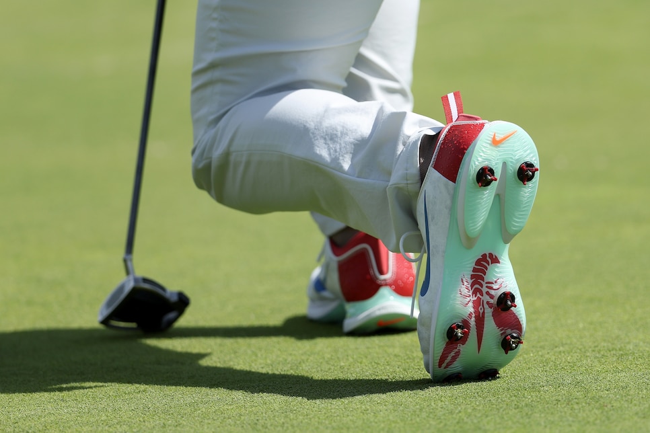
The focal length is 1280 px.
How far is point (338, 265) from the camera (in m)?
1.660
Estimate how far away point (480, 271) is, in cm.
120.5
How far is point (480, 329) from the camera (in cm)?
120.8
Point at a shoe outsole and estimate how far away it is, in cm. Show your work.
Location: (483, 259)
Edge pixels: (463, 378), (505, 122)
Span in pixels = sqrt((505 - 463)^2 + (378 - 122)^2) = 259 px
True span: about 24.4 cm
Distance = focal length * true span / span in pixels = 1280 * 24.4 / 259 = 120.6 cm
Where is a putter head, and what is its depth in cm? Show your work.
Location: (142, 306)
Edge pixels: (99, 308), (189, 303)
Span in pixels = sqrt((189 - 99)^2 + (308 - 303)^2) = 90 px
True span: about 11.6 cm
Distance = focal length * true span / span in pixels = 1280 * 11.6 / 90 = 165.0 cm
